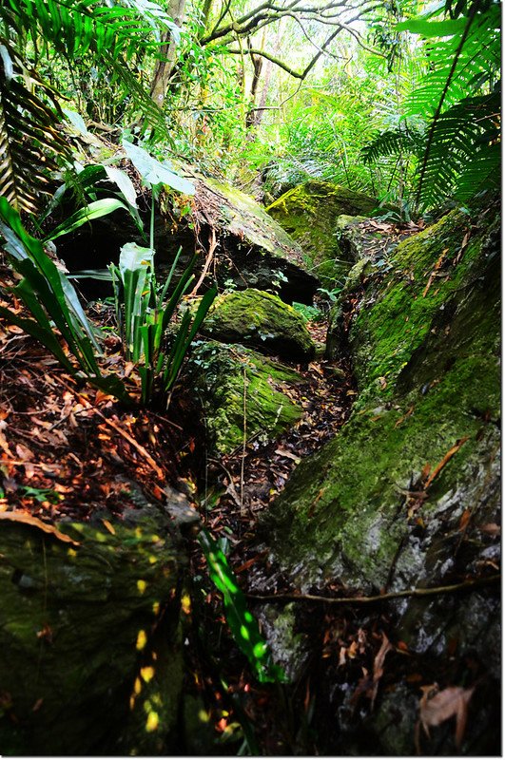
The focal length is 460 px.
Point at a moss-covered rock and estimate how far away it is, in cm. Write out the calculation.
Position in the image: (411, 434)
Edge pixels: (369, 590), (460, 214)
Span in pixels = sqrt((460 - 369)**2 + (590 - 214)**2) = 387 px
Real span ~ 141.9 cm
Depth = focal length * real span / span in pixels = 460 * 141.9 / 387 = 168.7 cm
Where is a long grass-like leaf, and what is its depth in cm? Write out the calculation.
Position in the image: (240, 614)
Edge pixels: (202, 530), (270, 680)
Span in pixels = sqrt((270 - 202)**2 + (680 - 530)**2) = 165 px
Real span ~ 50.7 cm
Depth = focal length * real span / span in pixels = 460 * 50.7 / 165 = 141.3 cm
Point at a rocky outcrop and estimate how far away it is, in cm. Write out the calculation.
Position in the image: (200, 232)
Edge pixels: (59, 237), (301, 251)
Span in pixels = sqrt((301 - 59)**2 + (251 - 237)**2) = 242 px
Real span ~ 210.3 cm
Depth = focal length * real span / span in pixels = 460 * 210.3 / 242 = 399.7 cm
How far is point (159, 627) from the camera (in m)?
1.408
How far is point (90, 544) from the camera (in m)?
1.411
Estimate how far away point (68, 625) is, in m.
1.274
